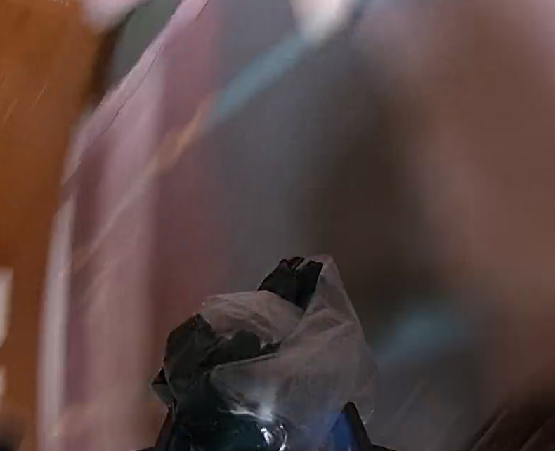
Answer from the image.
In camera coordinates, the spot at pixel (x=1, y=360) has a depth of 481 mm.
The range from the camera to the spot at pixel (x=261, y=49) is 307 mm.
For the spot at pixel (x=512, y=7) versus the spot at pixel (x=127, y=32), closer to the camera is the spot at pixel (x=512, y=7).
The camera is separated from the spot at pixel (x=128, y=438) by 334 mm.
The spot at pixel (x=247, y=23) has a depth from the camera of 337 mm.
